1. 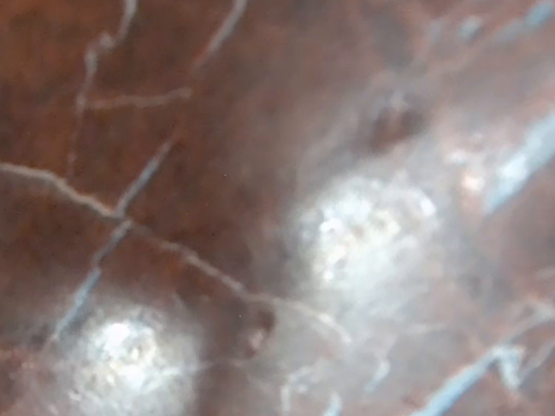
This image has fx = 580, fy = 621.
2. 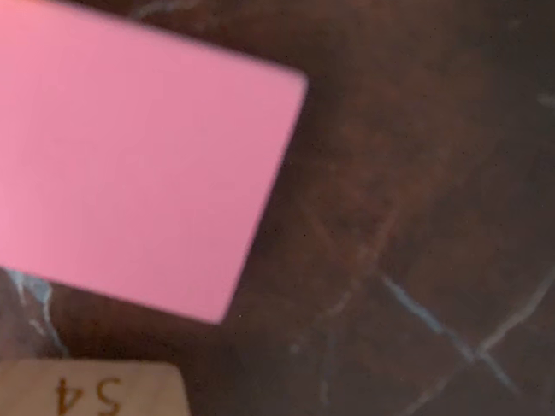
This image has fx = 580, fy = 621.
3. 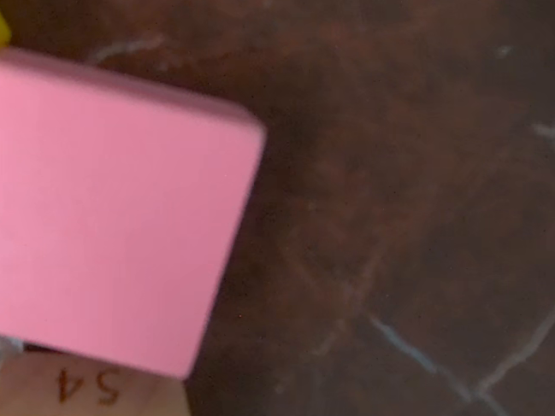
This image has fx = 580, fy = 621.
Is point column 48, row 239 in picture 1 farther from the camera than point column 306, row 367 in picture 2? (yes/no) No.
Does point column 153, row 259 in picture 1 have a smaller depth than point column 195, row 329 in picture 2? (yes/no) Yes.
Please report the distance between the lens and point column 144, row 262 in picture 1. About 6.7cm.
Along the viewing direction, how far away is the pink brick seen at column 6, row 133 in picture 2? About 5.9cm.
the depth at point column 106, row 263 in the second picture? About 6.6cm.
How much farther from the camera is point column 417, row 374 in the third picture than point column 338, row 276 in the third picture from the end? 2.2cm.
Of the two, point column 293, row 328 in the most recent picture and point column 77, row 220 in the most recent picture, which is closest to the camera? Point column 77, row 220 in the most recent picture.
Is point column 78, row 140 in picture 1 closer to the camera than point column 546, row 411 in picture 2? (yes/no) Yes.
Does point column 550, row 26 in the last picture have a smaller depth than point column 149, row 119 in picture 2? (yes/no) No.
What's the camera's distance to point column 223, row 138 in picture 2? About 6.6cm.
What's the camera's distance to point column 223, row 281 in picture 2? About 7.1cm.
